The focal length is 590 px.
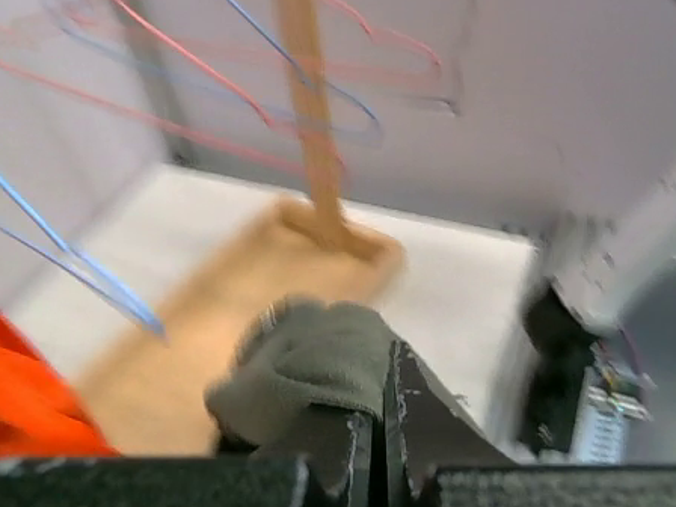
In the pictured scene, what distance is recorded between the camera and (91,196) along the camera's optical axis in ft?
3.391

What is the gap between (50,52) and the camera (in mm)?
904

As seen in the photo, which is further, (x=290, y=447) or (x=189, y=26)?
(x=189, y=26)

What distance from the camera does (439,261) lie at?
34.11 inches

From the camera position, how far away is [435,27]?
2.611 feet

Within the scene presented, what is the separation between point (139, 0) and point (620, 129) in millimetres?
759

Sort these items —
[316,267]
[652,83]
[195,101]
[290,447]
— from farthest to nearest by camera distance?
[195,101]
[316,267]
[652,83]
[290,447]

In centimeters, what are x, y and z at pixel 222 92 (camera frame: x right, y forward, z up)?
(-19.5, 103.2, 27.3)

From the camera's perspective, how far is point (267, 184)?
1.103 meters

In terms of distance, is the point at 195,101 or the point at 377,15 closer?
the point at 377,15

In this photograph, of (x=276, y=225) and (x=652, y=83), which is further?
(x=276, y=225)

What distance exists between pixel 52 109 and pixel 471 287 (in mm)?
679

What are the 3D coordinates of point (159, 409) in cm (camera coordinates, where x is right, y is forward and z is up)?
(-22.1, 74.0, -19.3)

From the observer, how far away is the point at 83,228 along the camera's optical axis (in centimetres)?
102.2

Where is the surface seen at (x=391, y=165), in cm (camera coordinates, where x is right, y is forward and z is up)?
(8.9, 98.4, 14.7)

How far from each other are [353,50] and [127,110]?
1.439 ft

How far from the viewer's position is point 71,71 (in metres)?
0.945

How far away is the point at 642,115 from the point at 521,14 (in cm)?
20.8

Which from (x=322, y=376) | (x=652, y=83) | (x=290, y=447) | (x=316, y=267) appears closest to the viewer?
(x=290, y=447)

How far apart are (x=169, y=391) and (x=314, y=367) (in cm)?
69.2

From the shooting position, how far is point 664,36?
678mm

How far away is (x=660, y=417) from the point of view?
0.646m

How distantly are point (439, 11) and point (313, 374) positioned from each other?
2.492 ft
